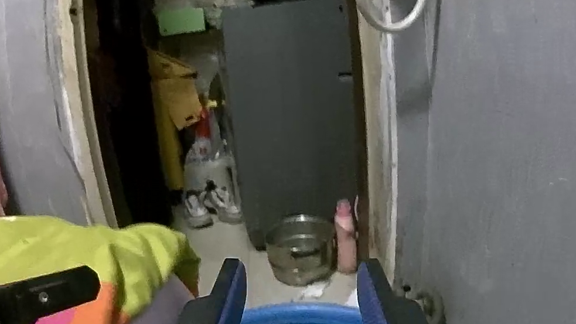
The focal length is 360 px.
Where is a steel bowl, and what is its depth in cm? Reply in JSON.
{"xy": [299, 246], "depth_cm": 107.8}
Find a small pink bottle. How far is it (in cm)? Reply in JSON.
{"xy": [345, 235], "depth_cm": 108.2}
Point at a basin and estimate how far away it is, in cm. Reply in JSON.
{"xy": [299, 321], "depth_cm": 36.9}
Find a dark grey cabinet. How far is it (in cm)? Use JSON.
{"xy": [293, 112], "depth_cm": 115.7}
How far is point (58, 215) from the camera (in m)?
0.764
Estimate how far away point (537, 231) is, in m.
0.481
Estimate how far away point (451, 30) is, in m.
0.655
